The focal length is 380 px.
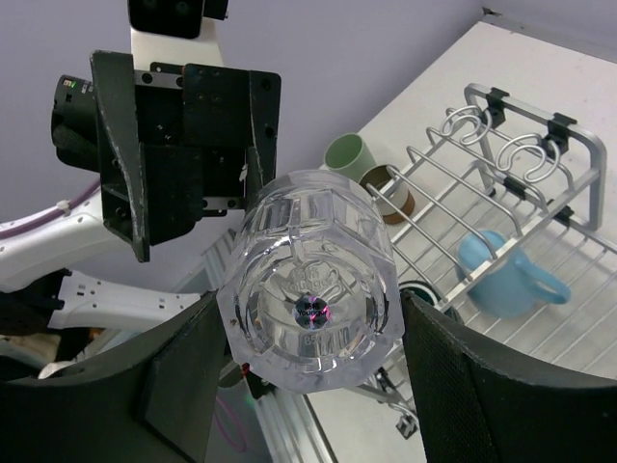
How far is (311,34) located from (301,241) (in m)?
0.67

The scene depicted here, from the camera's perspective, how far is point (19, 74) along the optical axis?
1.808 feet

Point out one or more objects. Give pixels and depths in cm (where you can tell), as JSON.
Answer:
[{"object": "light-blue mug", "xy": [502, 275], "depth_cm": 39.1}, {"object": "pale green cup", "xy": [348, 154], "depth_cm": 70.0}, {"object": "clear glass", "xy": [308, 280]}, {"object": "brown cup", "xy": [397, 203]}]

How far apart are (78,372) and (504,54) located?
2.746ft

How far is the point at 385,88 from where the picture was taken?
0.82m

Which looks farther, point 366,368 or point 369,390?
point 369,390

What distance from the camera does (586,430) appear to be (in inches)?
1.61

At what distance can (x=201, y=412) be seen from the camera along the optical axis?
0.09 m

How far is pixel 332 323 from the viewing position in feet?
0.45

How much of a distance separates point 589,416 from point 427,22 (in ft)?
2.91

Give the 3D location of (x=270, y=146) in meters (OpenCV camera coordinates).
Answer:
(-0.029, -0.057, 0.238)

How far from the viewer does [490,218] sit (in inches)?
22.53

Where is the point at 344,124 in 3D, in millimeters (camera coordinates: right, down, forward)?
(63, -248, 837)

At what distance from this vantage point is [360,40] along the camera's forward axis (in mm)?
733

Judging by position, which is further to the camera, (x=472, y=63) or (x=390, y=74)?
(x=390, y=74)

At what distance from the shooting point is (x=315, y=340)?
139 millimetres

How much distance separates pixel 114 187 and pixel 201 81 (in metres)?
0.08

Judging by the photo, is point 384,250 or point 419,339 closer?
point 419,339
